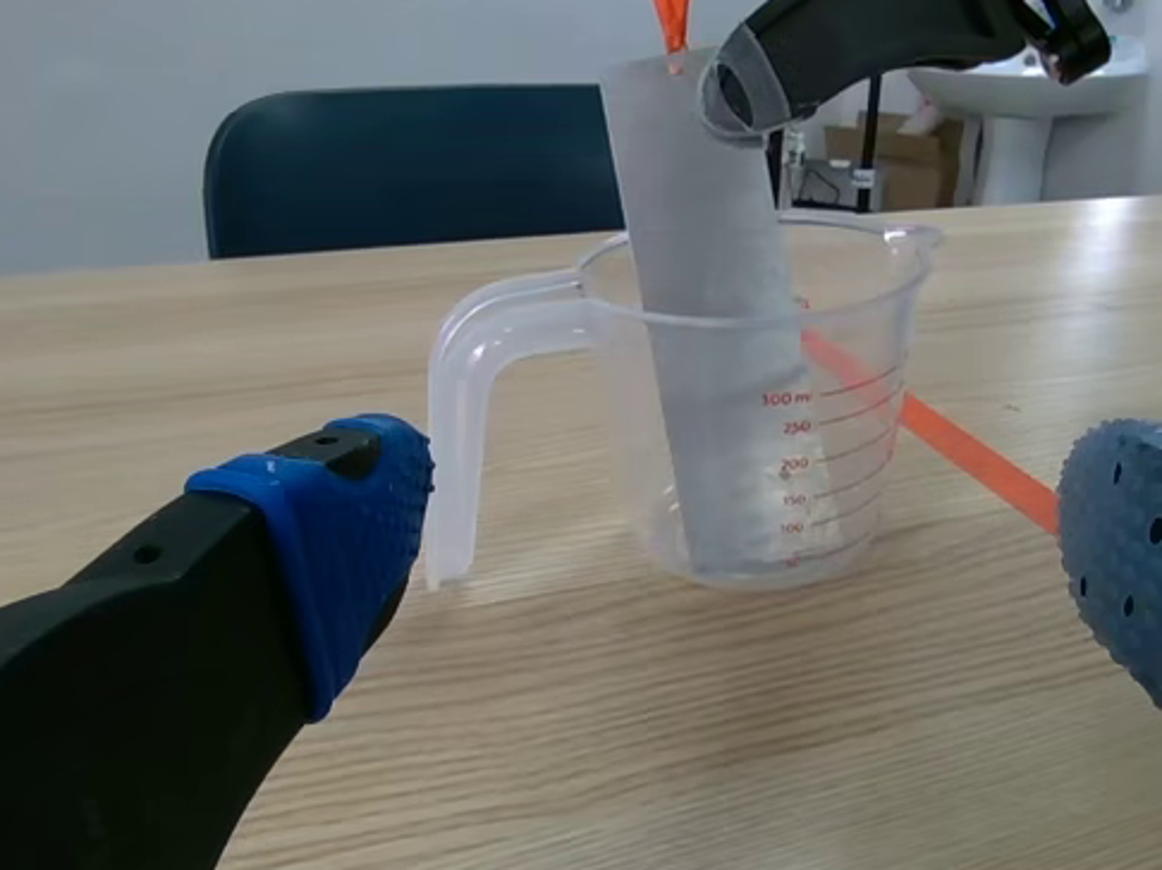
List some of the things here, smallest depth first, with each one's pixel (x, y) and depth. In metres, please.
clear plastic measuring cup: [754, 452]; 0.231 m
orange tape strip: [1014, 486]; 0.327 m
dark blue chair: [302, 170]; 0.687 m
white sink: [1017, 103]; 2.224 m
cardboard box: [919, 170]; 2.570 m

